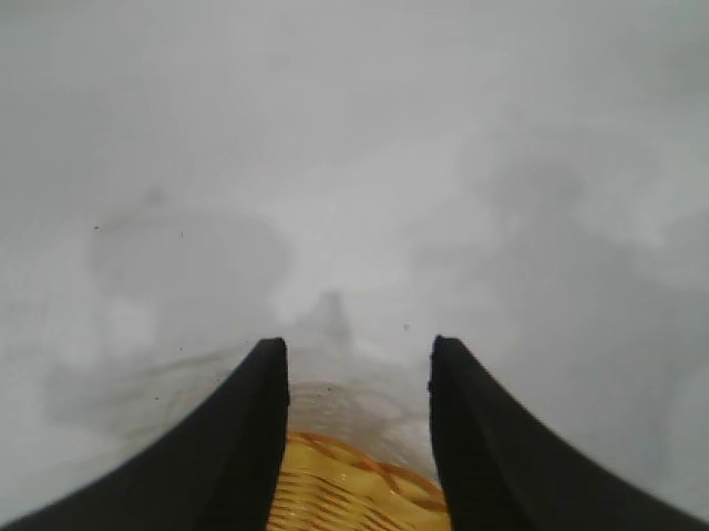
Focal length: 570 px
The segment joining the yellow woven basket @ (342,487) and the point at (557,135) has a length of 20 cm.
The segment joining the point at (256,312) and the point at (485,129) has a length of 15 cm.
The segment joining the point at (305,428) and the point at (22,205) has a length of 16 cm.
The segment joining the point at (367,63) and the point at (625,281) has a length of 17 cm.
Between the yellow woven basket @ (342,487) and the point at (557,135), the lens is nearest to the yellow woven basket @ (342,487).
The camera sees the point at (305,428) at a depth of 26 cm.
